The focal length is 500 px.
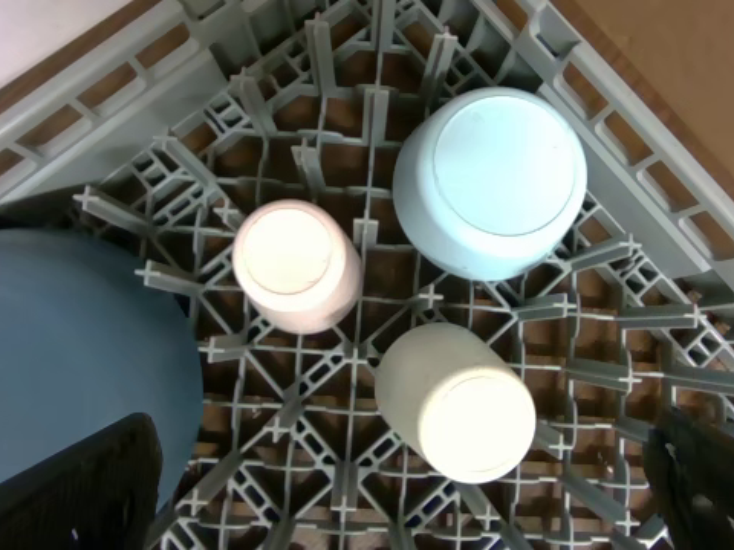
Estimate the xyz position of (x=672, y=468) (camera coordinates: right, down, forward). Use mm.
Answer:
(54, 34, 85)

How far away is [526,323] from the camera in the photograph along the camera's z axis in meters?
0.350

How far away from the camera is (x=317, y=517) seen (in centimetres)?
33.0

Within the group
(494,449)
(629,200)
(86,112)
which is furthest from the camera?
(629,200)

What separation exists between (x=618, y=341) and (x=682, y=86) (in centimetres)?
19.6

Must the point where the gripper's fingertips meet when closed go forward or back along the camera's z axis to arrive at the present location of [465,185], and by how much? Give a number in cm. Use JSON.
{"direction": "forward", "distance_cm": 17.5}

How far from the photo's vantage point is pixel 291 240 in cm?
25.1

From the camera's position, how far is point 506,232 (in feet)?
0.877

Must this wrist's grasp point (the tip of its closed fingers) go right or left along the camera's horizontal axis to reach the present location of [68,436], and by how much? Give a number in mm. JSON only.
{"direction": "left", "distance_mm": 149}

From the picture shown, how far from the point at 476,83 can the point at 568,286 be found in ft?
0.541

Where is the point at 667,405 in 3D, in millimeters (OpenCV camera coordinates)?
(215, 94, 342)

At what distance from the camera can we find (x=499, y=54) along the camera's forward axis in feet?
1.120

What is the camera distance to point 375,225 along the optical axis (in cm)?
28.4

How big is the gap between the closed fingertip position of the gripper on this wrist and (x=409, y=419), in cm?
15.2

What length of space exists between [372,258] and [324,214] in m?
0.105

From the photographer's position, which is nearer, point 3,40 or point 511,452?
point 511,452

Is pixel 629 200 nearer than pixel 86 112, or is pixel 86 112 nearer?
pixel 86 112

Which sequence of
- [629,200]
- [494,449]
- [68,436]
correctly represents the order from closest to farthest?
1. [494,449]
2. [68,436]
3. [629,200]

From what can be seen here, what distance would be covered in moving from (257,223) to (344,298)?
68 millimetres

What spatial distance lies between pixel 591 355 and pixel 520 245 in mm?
133

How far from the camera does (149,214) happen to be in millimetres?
349

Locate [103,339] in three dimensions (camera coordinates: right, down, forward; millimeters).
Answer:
(-131, 32, 254)

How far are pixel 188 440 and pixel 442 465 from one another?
147 mm

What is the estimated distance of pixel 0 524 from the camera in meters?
0.062

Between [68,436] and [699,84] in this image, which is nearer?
[68,436]

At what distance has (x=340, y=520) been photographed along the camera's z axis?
327mm

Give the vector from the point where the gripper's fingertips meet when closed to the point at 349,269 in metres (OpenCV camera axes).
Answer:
(-0.014, -0.037, 0.175)
